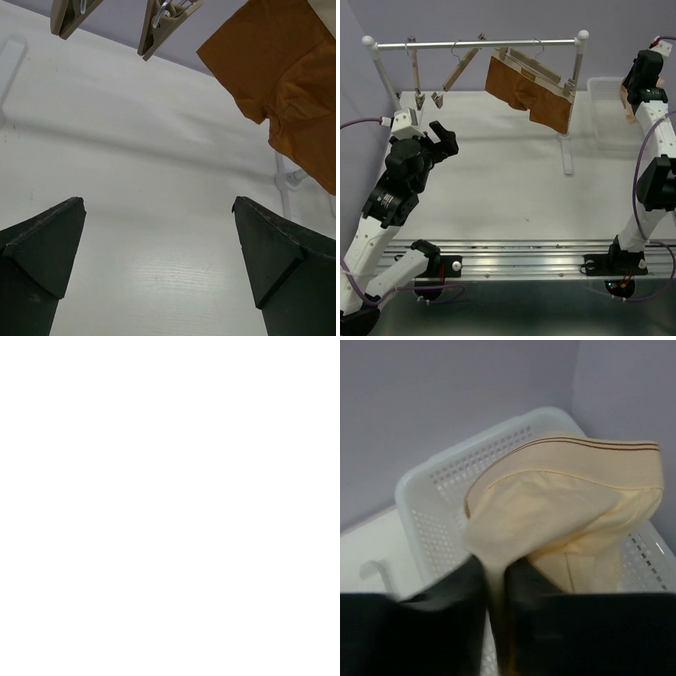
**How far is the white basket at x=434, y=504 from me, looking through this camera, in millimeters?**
Approx. 400 mm

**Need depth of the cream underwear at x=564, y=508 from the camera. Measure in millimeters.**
Approx. 115 mm

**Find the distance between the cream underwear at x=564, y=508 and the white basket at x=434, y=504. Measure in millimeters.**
Approx. 313 mm

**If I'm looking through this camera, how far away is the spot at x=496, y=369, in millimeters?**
Approx. 327 mm

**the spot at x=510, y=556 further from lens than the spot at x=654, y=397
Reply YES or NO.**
NO

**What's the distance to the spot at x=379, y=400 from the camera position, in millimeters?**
Approx. 290 mm

